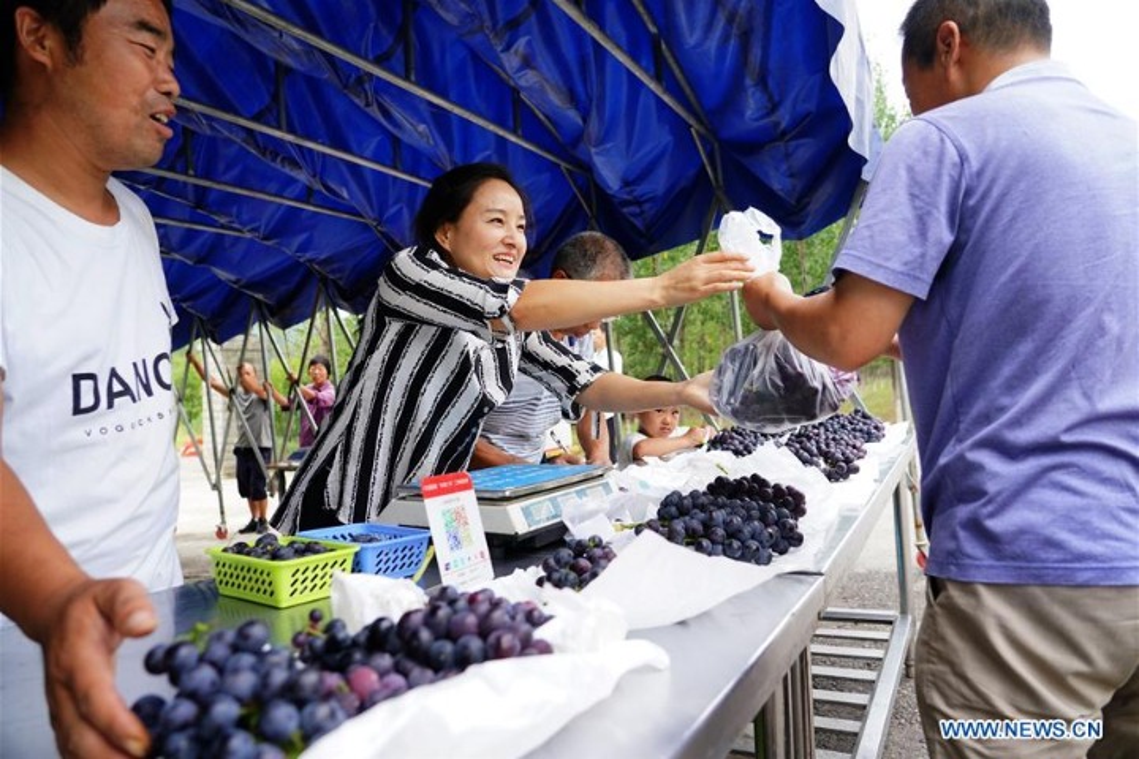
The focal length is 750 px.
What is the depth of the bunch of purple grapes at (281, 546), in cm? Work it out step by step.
Edges: (222, 550), (327, 549)
Physical size ≈ 17.4 cm
Apparent size = √((327 − 222)² + (550 − 549)²) = 105 px
Distance = focal length × physical size ÷ apparent size = 750 × 17.4 ÷ 105 = 124.3 cm
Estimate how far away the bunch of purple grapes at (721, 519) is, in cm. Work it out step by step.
Edges: (657, 509), (803, 536)
Physical size ≈ 28.6 cm
Apparent size = √((803 − 657)² + (536 − 509)²) = 148 px
Distance = focal length × physical size ÷ apparent size = 750 × 28.6 ÷ 148 = 144.9 cm
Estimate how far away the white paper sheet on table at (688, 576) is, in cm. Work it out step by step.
Edges: (582, 591), (777, 572)
Physical size ≈ 28.8 cm
Apparent size = √((777 − 582)² + (591 − 572)²) = 196 px
Distance = focal length × physical size ÷ apparent size = 750 × 28.8 ÷ 196 = 110.2 cm
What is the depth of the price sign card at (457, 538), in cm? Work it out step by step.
Edges: (443, 474), (470, 591)
Physical size ≈ 20.2 cm
Apparent size = √((470 − 443)² + (591 − 474)²) = 120 px
Distance = focal length × physical size ÷ apparent size = 750 × 20.2 ÷ 120 = 126.2 cm
